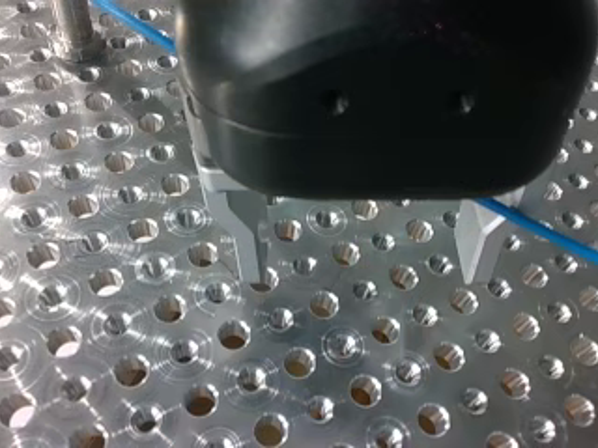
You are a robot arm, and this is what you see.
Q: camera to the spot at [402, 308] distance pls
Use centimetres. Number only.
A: 17.3
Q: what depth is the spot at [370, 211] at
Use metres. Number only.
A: 0.193
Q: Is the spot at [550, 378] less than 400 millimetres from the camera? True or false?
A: true
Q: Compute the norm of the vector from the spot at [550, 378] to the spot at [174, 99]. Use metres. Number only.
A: 0.157
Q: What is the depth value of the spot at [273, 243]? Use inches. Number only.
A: 7.1
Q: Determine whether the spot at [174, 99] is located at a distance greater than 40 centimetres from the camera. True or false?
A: false
